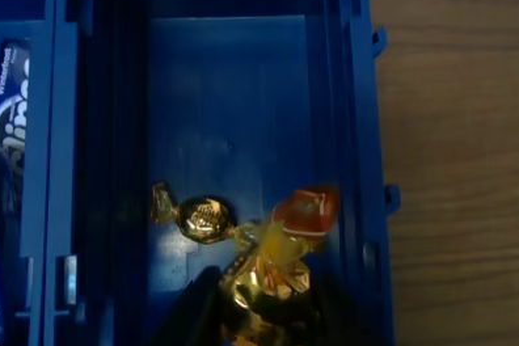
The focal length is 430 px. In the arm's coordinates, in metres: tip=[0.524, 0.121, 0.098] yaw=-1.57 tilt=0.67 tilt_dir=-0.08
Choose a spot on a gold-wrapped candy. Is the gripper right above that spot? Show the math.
Gold-wrapped candy: at (202, 218)
Going straight down, the gripper lands at: (275, 268)
Offset right in the picture ≈ -0.027 m
Offset up in the picture ≈ 0.009 m
Picture right, in the arm's axes = (cos(yaw), sin(yaw)) = (cos(-1.57), sin(-1.57)) = (0.001, -1.000)
Picture up, in the arm's axes = (-sin(yaw), cos(yaw)) = (1.000, 0.001)
Move = offset right × picture right + offset up × picture up = -0.027 × (0.001, -1.000) + 0.009 × (1.000, 0.001) = (0.009, 0.027) m
Target = tip + move = (0.524, 0.121) + (0.009, 0.027) = (0.533, 0.148) m
Length of the move = √(0.009² + 0.027²) = 0.028 m
Lined up (within 0.02 m)? 0.028 ≥ 0.02, so no
